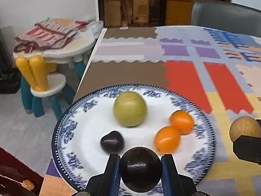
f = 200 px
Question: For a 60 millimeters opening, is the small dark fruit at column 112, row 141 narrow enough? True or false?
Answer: true

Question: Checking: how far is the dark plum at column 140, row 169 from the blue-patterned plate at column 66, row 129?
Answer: 179 millimeters

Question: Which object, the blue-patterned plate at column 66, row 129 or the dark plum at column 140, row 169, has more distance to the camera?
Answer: the blue-patterned plate

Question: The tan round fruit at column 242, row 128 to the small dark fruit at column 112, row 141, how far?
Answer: 150 millimeters

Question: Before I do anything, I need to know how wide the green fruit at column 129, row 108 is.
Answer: 46 millimeters

